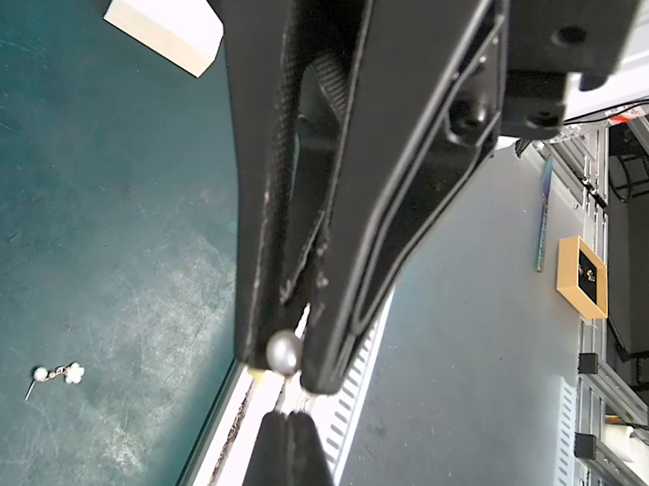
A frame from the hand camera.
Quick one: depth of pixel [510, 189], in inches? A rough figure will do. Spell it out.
twenty-eight inches
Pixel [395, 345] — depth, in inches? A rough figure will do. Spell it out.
twenty inches
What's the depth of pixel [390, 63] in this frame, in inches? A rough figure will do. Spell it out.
three inches
